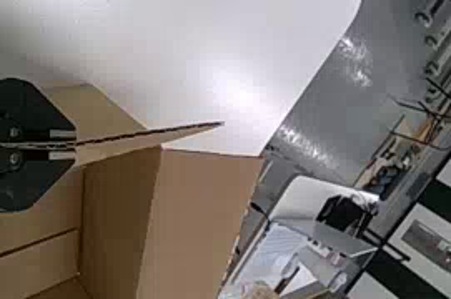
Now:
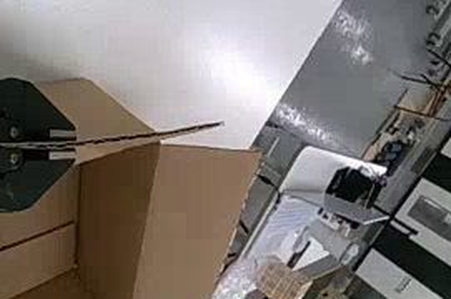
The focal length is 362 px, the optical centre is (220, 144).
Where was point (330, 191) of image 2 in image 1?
[320, 219]
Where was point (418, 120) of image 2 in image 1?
[414, 146]
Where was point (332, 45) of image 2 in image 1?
[332, 69]
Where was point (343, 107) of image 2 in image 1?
[340, 131]
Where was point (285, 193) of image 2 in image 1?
[274, 221]
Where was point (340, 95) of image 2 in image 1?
[337, 119]
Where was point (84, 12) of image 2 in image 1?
[81, 63]
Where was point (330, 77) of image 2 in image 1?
[328, 101]
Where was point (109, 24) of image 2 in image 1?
[105, 73]
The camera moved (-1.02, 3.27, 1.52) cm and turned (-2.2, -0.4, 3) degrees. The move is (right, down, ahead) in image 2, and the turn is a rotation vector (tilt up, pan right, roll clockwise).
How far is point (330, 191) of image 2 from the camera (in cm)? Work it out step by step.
Match in image 1: (320, 219)
Lens distortion: small
Corrected for the turn = (320, 219) rotated by (2.2, 0.4, -3) degrees = (325, 199)
Parallax in y = 199 - 191 = 8 px, too small to triangulate
Estimated depth ≈ 138.4 cm
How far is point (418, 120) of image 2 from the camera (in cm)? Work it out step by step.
Match in image 1: (414, 146)
Lens distortion: small
Corrected for the turn = (414, 146) rotated by (2.2, 0.4, -3) degrees = (417, 122)
Parallax in y = 122 - 120 = 2 px, too small to triangulate
Estimated depth ≈ 487.3 cm
